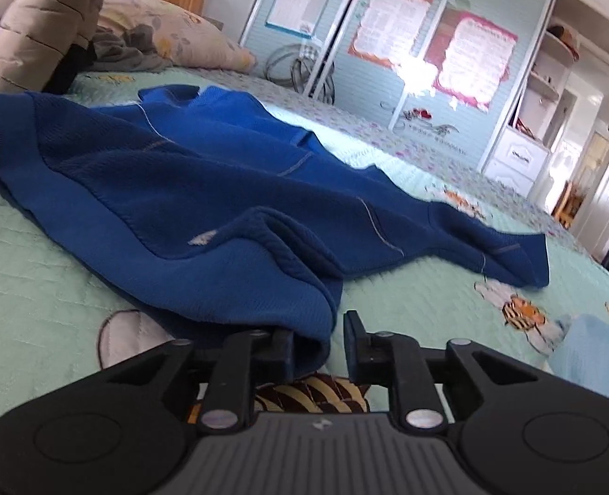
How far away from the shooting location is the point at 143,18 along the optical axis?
92.7 cm

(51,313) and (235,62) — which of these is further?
(235,62)

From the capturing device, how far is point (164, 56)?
1.057 m

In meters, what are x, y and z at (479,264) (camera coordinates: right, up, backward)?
(0.196, -0.021, -0.360)

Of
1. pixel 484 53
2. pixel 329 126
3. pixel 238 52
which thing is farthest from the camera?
pixel 484 53

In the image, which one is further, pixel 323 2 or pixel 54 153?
pixel 323 2

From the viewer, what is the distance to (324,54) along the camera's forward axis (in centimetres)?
226.9

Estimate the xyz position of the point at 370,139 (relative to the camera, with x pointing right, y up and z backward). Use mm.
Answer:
(195, 321, -989)

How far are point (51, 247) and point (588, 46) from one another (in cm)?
350.5

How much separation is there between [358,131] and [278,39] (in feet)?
5.876

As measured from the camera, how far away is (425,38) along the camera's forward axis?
6.516 ft

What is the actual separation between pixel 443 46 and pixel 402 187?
201.7cm

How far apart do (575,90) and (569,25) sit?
146.4 cm

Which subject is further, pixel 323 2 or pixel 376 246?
pixel 323 2

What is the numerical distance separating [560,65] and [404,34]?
4.613 feet

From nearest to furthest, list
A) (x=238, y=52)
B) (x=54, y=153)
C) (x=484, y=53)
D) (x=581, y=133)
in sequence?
(x=54, y=153), (x=238, y=52), (x=484, y=53), (x=581, y=133)

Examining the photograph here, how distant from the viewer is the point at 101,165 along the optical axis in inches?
9.42

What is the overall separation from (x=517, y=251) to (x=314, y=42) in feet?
7.954

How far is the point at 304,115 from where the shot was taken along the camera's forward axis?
0.962 metres

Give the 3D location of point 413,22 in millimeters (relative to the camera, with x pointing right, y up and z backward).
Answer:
(743, 1560, -1972)

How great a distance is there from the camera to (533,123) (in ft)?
7.439

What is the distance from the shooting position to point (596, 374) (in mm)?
201

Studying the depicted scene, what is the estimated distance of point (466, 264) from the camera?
358 millimetres
